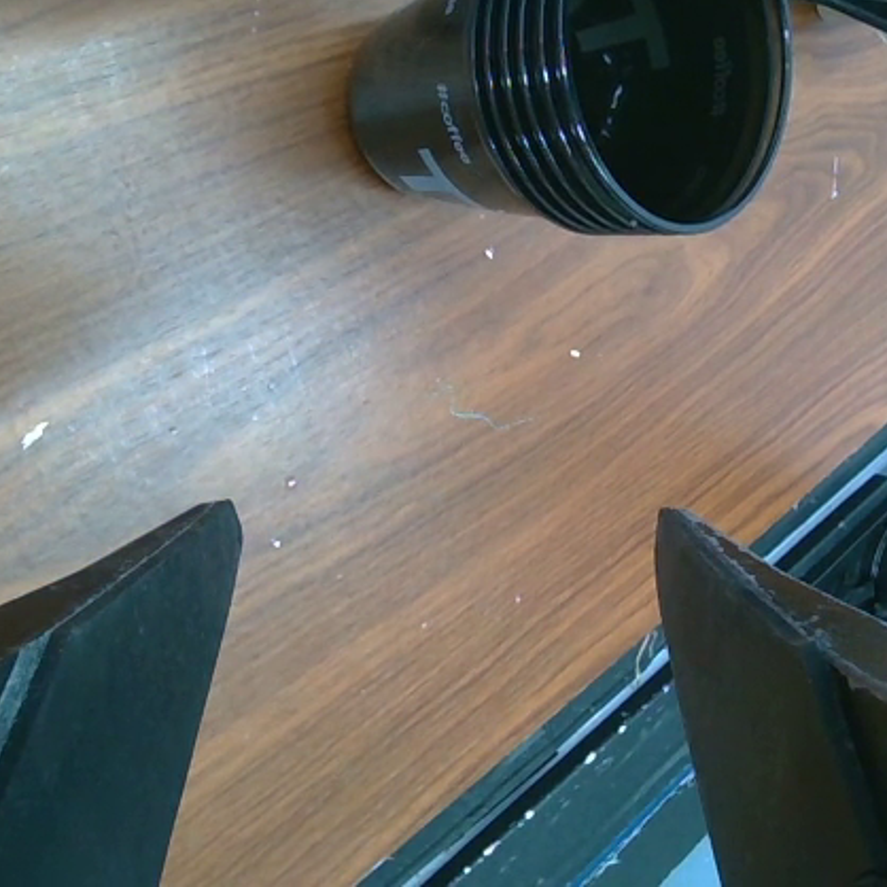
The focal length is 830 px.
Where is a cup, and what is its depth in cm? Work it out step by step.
Location: (641, 85)
Edge pixels: (361, 51), (790, 51)
Size in pixels = 790 - 361 = 429 px
True size ≈ 12.9 cm
Distance from the camera = focal length * true size / size in pixels = 830 * 12.9 / 429 = 25.0 cm
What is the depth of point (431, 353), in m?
0.321
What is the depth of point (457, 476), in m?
0.338
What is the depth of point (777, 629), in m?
0.090
